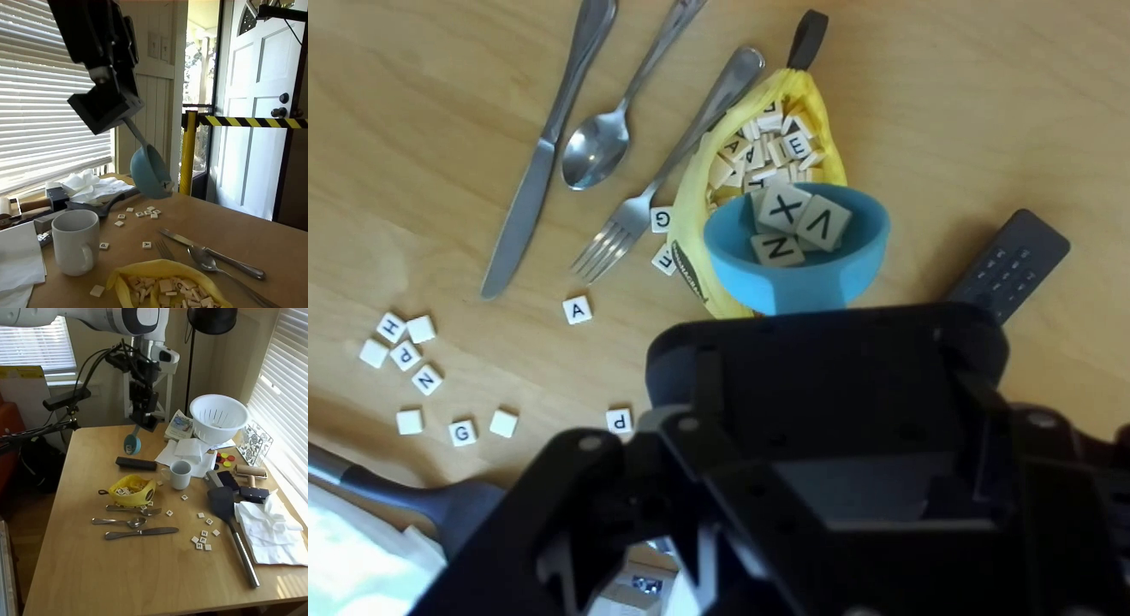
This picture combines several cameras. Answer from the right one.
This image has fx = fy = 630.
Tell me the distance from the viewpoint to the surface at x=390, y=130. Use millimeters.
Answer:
Maybe 491 mm.
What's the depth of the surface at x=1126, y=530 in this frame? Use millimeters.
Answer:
Depth: 116 mm.
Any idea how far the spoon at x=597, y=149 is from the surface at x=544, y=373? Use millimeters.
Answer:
Looks like 181 mm.
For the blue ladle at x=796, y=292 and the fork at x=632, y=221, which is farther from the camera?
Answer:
My answer is the fork.
